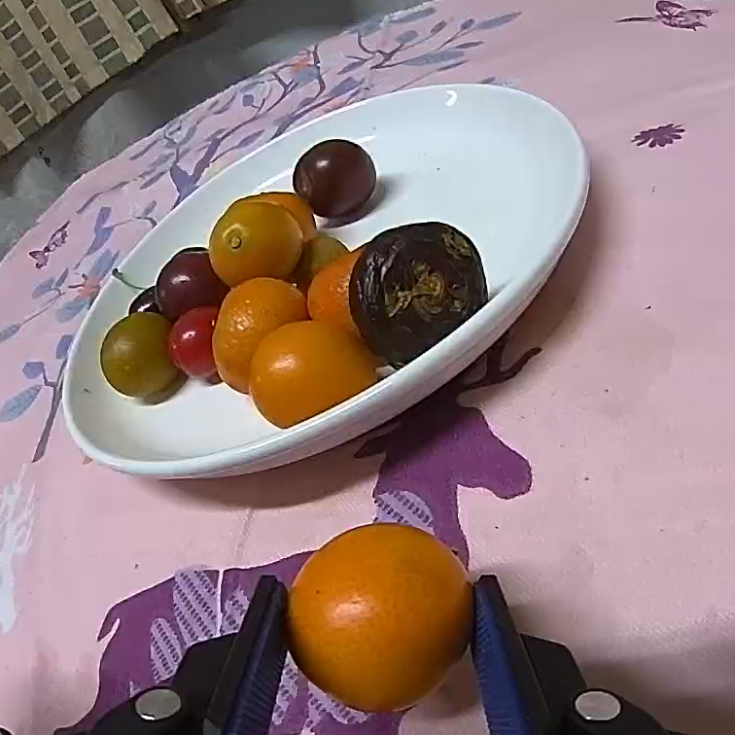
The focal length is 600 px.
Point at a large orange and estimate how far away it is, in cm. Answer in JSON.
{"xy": [378, 619], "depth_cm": 10.5}
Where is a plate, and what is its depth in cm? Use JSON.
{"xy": [492, 162], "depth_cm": 25.7}
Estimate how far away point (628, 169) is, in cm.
22.0
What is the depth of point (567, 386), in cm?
17.3
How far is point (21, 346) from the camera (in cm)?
41.2
